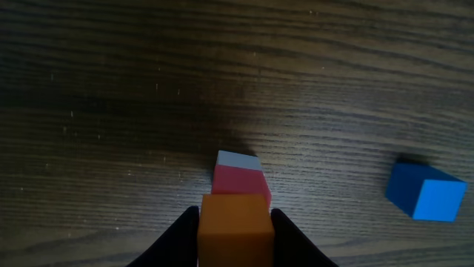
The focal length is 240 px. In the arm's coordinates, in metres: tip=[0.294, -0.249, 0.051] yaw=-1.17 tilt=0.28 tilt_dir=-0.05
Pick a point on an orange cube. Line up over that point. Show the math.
Orange cube: pixel (235, 231)
Spot straight below the gripper: (232, 222)
Offset right in the picture ~ 0.000 m
Offset up in the picture ~ 0.005 m (as if seen from straight overhead; perspective puts the point's pixel below the landing spot)
Picture right, in the arm's axes = (cos(yaw), sin(yaw)) = (cos(-1.17), sin(-1.17)) = (0.390, -0.921)
Picture up, in the arm's axes = (-sin(yaw), cos(yaw)) = (0.921, 0.390)
Move = offset right * picture right + offset up * picture up = 0.000 * (0.390, -0.921) + 0.005 * (0.921, 0.390) = (0.005, 0.002) m
Target = tip + move = (0.294, -0.249) + (0.005, 0.002) = (0.299, -0.247) m
Length of the move = sqrt(0.005**2 + 0.002**2) = 0.005 m
Lined up before moving (within 0.02 m)? 0.005 < 0.02, so yes
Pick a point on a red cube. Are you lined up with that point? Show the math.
Red cube: pixel (241, 180)
Spot straight below the gripper: (232, 222)
Offset right in the picture ~ 0.005 m
Offset up in the picture ~ 0.007 m
Picture right, in the arm's axes = (cos(yaw), sin(yaw)) = (cos(-1.17), sin(-1.17)) = (0.390, -0.921)
Picture up, in the arm's axes = (-sin(yaw), cos(yaw)) = (0.921, 0.390)
Move = offset right * picture right + offset up * picture up = 0.005 * (0.390, -0.921) + 0.007 * (0.921, 0.390) = (0.008, -0.002) m
Target = tip + move = (0.294, -0.249) + (0.008, -0.002) = (0.302, -0.251) m
Length of the move = sqrt(0.008**2 + (-0.002)**2) = 0.008 m
Lined up (within 0.02 m)? 0.008 < 0.02, so yes
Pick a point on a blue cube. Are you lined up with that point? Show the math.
Blue cube: pixel (425, 193)
Spot straight below the gripper: (232, 222)
Offset right in the picture ~ 0.113 m
Offset up in the picture ~ -0.008 m (as if seen from straight overhead; perspective puts the point's pixel above the landing spot)
Picture right, in the arm's axes = (cos(yaw), sin(yaw)) = (cos(-1.17), sin(-1.17)) = (0.390, -0.921)
Picture up, in the arm's axes = (-sin(yaw), cos(yaw)) = (0.921, 0.390)
Move = offset right * picture right + offset up * picture up = 0.113 * (0.390, -0.921) + (-0.008) * (0.921, 0.390) = (0.037, -0.107) m
Target = tip + move = (0.294, -0.249) + (0.037, -0.107) = (0.331, -0.356) m
Length of the move = sqrt(0.037**2 + (-0.107)**2) = 0.113 m
Lined up (within 0.02 m)? 0.113 >= 0.02, so no
